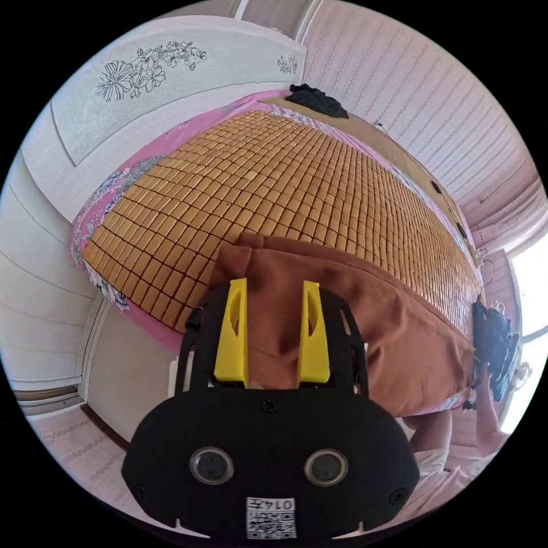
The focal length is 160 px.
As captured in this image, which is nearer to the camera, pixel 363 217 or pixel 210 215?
pixel 210 215

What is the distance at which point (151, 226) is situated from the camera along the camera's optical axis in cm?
22.6

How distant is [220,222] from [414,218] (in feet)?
2.162

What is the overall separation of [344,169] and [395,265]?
1.066ft

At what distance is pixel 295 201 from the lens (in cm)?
30.6

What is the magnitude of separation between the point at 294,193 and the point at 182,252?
0.252 metres

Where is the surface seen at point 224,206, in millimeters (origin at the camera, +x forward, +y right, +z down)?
(268, -96, -133)

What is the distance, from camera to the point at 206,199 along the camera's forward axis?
10.45 inches

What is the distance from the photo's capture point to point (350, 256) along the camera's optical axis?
10.35 inches

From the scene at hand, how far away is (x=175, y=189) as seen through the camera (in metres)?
0.258

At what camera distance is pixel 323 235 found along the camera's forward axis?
11.53 inches

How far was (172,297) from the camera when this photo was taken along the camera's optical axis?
206mm

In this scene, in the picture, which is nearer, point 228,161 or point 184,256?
point 184,256

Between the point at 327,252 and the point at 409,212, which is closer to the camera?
the point at 327,252

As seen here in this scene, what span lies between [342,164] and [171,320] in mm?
599

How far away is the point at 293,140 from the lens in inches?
15.90

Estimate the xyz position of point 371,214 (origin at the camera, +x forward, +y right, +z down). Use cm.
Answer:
(35.9, 25.0, -17.1)
